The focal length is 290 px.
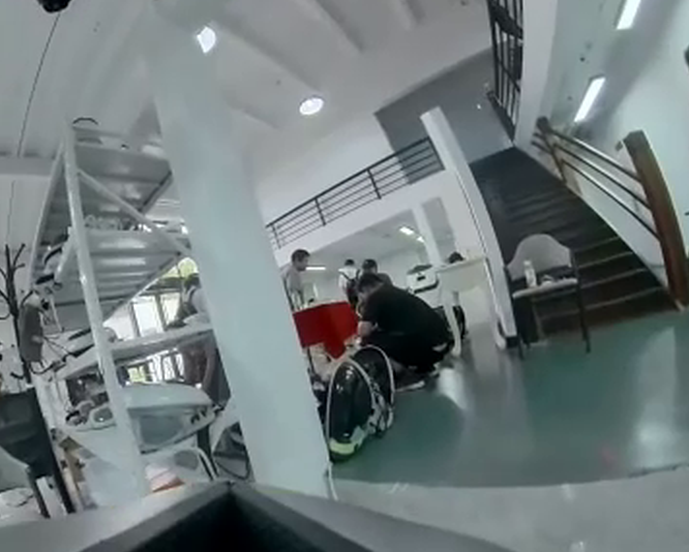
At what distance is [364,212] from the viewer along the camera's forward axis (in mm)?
5815

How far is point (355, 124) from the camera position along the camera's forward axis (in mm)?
5910

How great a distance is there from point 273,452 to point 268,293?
1.894ft

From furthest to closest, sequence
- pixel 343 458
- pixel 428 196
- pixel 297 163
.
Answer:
pixel 297 163, pixel 428 196, pixel 343 458

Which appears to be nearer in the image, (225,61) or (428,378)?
(428,378)

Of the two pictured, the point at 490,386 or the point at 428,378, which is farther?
the point at 428,378

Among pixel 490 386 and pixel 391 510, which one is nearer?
pixel 391 510

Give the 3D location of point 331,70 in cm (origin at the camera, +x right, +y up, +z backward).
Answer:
(0.0, 384.1, -525.5)

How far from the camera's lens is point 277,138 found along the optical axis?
6.34 m

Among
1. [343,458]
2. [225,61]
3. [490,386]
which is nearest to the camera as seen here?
[343,458]

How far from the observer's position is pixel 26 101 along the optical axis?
1.00m

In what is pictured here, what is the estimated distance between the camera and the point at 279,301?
3.535 feet

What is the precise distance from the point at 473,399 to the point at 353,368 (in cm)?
67.8

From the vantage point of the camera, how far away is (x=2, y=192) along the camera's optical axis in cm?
135.6

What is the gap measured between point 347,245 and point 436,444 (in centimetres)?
542.6

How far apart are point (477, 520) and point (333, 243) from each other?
18.219ft

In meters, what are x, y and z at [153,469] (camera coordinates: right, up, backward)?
(-1.060, -1.145, -1.223)

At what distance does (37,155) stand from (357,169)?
5256 mm

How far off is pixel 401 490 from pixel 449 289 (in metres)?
1.74

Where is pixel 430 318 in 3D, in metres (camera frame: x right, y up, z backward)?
(0.541, -0.252, -1.894)

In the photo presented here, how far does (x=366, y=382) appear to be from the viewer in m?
1.19

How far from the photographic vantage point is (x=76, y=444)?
1093 mm

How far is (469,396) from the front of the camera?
1.46 meters
